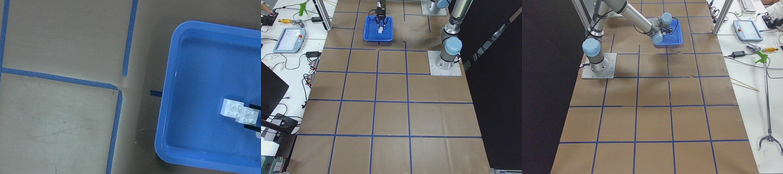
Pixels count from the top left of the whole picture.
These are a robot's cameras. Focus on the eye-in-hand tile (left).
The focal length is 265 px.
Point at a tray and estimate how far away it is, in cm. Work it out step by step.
Position in the image: (170, 147)
Edges: (229, 172), (251, 29)
Span in pixels = √((251 − 229)² + (172 − 29)²) = 145 px
Actual span ≈ 26.4 cm
Depth = focal length × actual span / span in pixels = 265 × 26.4 / 145 = 48.2 cm
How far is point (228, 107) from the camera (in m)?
0.498
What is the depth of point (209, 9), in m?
0.503
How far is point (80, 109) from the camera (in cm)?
52.1
